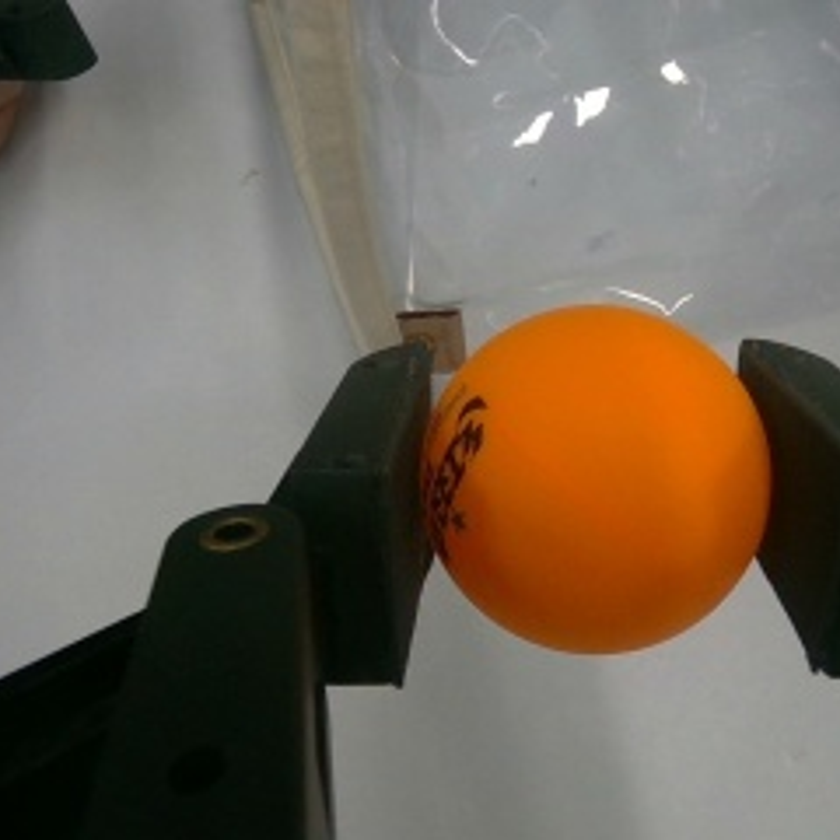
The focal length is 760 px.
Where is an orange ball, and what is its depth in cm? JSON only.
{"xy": [596, 446], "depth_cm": 8.4}
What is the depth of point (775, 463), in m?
0.094
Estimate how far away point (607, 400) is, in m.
0.086
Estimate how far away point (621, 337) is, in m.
0.092
